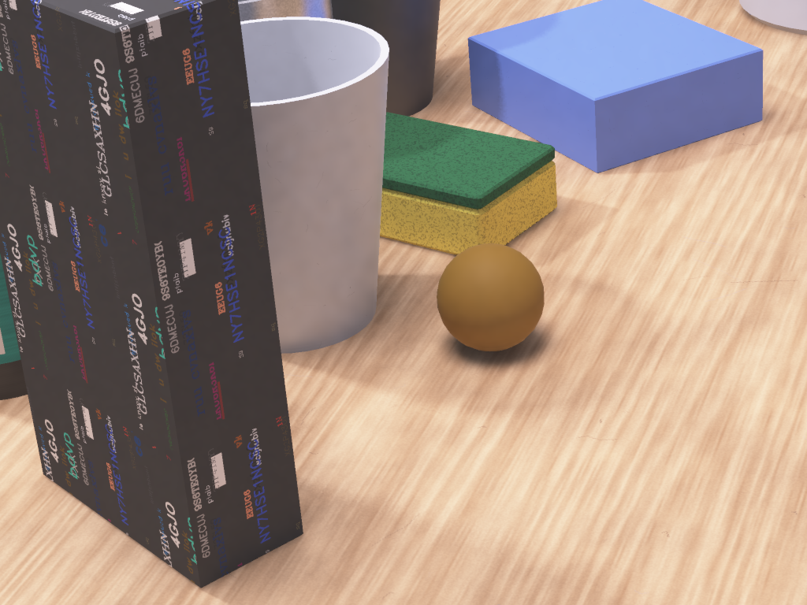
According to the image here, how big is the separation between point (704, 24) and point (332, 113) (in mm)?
388

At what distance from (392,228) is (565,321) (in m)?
0.104

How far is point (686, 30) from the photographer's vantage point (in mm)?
905

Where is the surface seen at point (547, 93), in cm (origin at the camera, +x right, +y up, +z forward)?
(6.5, 9.4, 87.1)

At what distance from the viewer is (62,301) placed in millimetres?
603

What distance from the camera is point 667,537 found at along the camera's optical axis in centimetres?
60.6

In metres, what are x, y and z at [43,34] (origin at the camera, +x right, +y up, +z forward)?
(-0.102, 0.076, 0.548)

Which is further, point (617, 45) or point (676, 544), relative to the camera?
point (617, 45)

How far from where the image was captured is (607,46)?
895 millimetres

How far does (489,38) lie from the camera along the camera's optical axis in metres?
0.915

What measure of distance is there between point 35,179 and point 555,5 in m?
0.526

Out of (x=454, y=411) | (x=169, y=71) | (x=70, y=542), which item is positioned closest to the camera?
(x=169, y=71)

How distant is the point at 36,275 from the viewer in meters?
0.611

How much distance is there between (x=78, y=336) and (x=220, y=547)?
0.079 meters

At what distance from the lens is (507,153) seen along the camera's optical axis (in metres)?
0.808

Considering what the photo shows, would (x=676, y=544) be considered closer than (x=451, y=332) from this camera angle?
Yes

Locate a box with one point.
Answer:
[616, 81]

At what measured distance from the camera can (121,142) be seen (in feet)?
1.757
